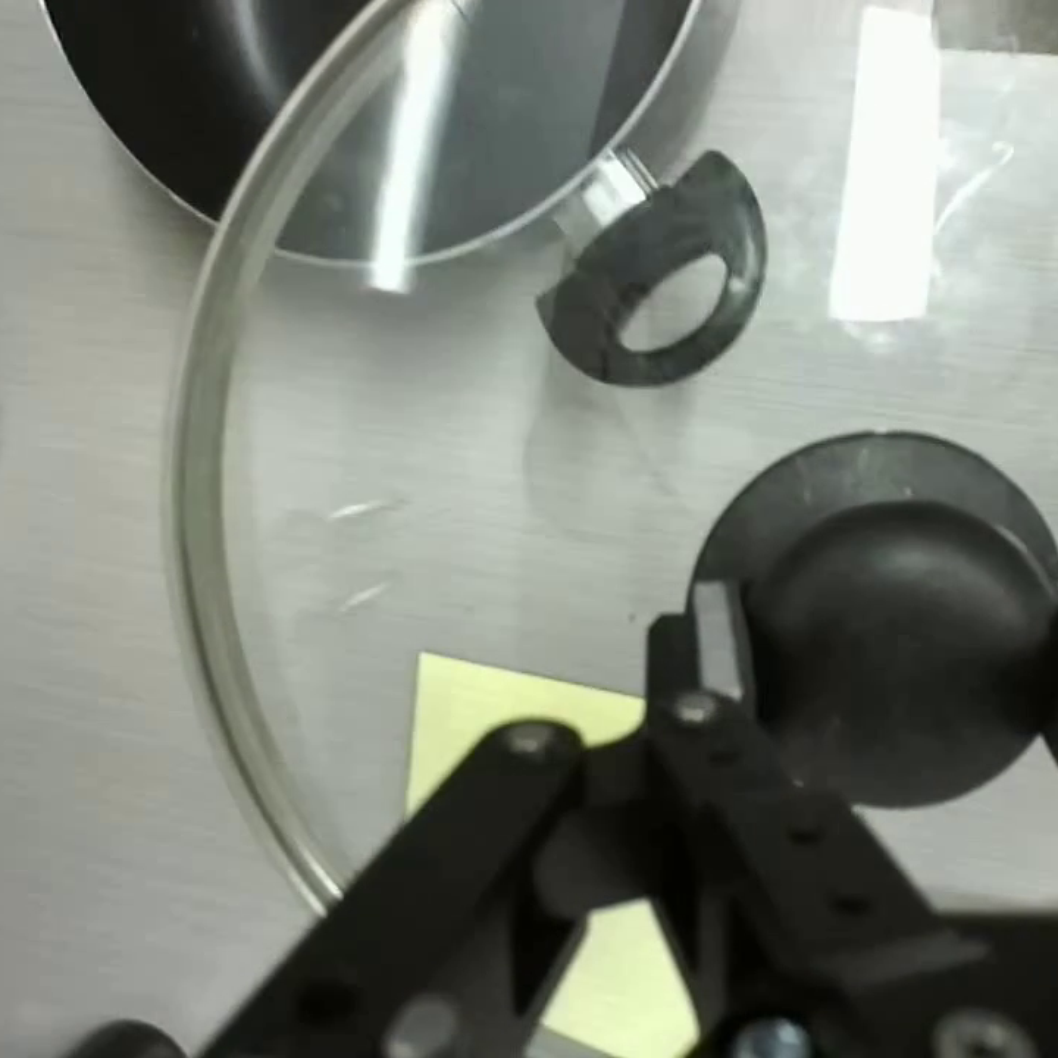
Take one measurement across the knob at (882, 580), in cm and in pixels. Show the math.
Actual size ≈ 5.8 cm
Edge pixels: (817, 443), (981, 786)
Size in the image = sqrt((981 - 817)^2 + (786 - 443)^2) = 380 px
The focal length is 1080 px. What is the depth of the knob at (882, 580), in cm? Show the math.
Depth = focal length * actual size / size in the image = 1080 * 5.8 / 380 = 16.5 cm
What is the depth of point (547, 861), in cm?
10.8
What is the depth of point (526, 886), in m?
0.10
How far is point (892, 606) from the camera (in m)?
0.15
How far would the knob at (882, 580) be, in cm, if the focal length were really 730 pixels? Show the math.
Depth = focal length * actual size / size in the image = 730 * 5.8 / 380 = 11.1 cm
